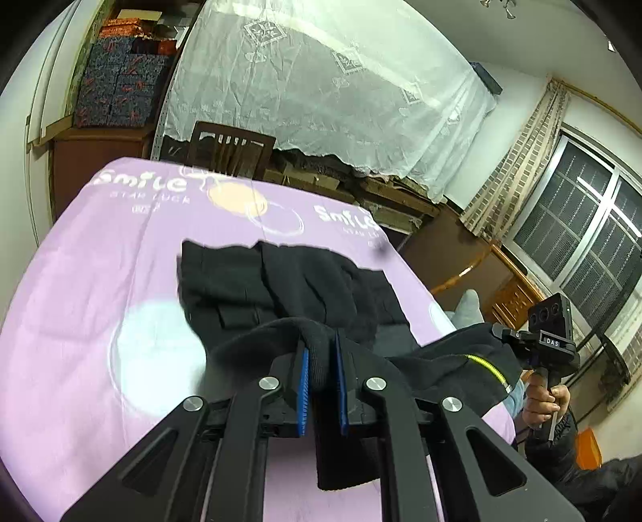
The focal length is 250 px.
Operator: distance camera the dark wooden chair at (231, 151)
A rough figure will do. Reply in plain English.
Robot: Approximately 88 cm.
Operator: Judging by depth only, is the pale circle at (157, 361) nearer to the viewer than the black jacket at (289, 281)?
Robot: yes
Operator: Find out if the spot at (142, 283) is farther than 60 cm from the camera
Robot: no
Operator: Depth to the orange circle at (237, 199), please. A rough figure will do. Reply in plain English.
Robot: 53 cm.
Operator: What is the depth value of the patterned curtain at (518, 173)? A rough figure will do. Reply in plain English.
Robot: 102 cm.
